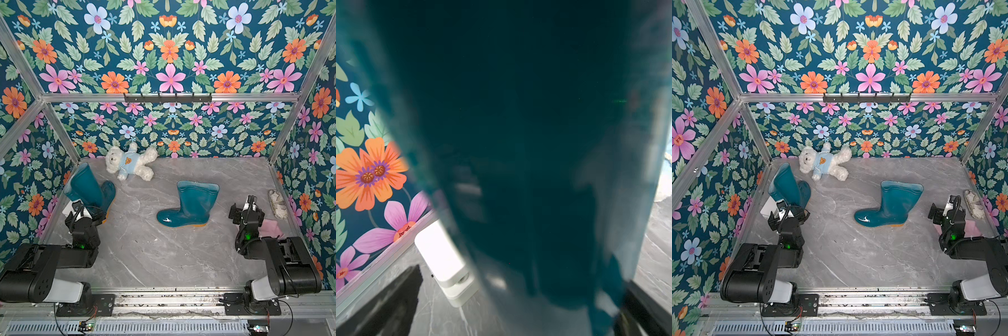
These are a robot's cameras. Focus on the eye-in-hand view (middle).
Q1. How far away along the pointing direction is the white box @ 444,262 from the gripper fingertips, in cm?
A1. 6.4 centimeters

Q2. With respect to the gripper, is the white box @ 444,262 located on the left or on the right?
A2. left

